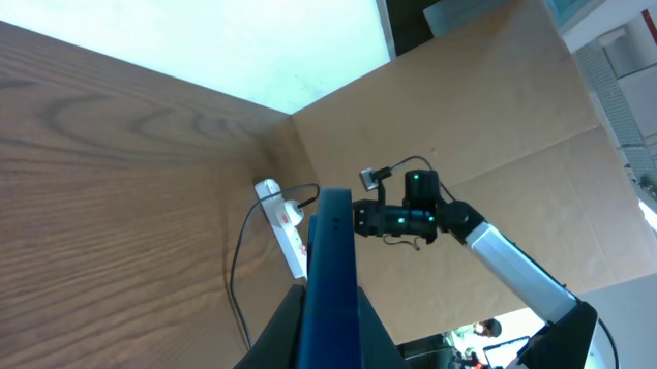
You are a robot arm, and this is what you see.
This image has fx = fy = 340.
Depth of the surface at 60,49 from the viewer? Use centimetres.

Roughly 38.7 centimetres from the viewpoint.

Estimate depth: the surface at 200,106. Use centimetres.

Close to 62.8 centimetres.

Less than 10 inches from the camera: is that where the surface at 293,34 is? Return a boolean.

false

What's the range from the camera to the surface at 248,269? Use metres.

The depth is 0.556 metres.

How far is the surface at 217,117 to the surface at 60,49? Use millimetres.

~303 millimetres

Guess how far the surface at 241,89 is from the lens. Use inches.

Close to 30.2 inches.

